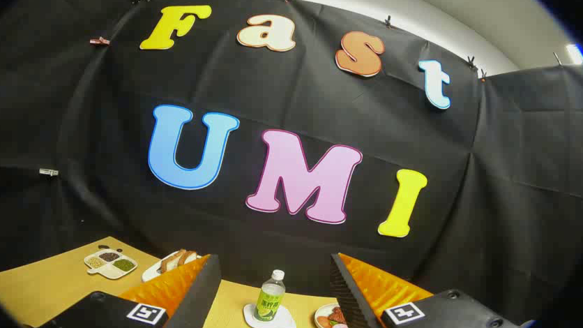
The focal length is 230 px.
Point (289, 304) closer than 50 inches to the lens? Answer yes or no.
yes

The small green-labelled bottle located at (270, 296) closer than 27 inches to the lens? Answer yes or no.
yes

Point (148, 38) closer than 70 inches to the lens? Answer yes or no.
yes

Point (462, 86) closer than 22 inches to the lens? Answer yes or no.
no

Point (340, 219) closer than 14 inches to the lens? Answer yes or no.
no

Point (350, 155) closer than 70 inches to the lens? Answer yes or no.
yes

